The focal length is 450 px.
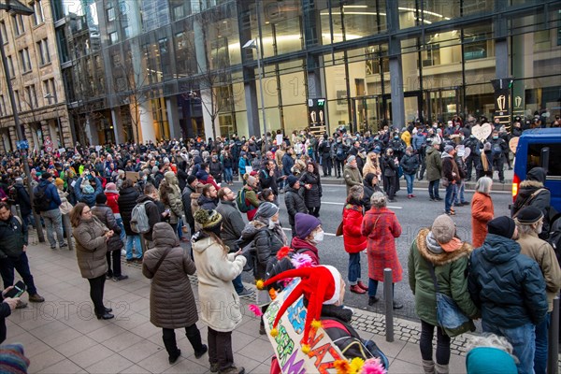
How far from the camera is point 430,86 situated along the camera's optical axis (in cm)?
2617

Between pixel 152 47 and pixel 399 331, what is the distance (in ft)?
127

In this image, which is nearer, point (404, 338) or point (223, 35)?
point (404, 338)

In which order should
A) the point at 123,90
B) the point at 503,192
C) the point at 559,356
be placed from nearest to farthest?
the point at 559,356, the point at 503,192, the point at 123,90

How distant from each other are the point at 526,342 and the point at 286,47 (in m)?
28.9

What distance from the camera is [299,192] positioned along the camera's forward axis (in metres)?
9.66

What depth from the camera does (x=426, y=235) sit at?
450 centimetres

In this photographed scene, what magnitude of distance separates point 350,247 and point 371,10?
76.6 feet

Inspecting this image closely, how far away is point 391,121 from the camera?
27.7m

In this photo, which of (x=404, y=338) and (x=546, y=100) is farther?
(x=546, y=100)

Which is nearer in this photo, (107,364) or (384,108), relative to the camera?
(107,364)

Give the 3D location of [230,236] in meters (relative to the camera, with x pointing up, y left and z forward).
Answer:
(-0.78, 0.80, 7.13)

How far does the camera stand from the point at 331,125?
3039 cm

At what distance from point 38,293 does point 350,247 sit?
19.7ft

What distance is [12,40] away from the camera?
54781 millimetres

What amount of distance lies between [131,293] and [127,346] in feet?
6.76

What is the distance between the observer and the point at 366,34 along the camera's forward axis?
27.0 m

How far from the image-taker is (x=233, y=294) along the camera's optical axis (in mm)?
5047

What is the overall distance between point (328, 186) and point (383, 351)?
1269 centimetres

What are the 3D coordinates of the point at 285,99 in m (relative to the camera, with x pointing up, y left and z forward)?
(6.41, -0.38, 32.78)

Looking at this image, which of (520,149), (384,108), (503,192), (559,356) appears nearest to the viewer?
(559,356)

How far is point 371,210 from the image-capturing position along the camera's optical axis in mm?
6406

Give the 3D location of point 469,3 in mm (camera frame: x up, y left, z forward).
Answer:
(9407, -9694, 22875)
